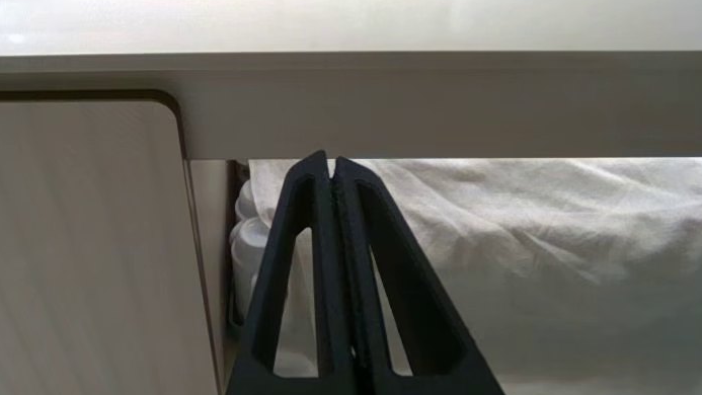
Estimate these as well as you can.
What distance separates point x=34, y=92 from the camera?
47.5 cm
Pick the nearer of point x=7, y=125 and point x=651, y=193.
point x=7, y=125
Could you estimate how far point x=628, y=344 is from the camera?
85.5 cm
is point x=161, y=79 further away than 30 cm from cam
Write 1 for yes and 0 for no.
1
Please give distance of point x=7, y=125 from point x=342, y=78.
26.0 cm
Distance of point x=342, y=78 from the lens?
49.1 cm
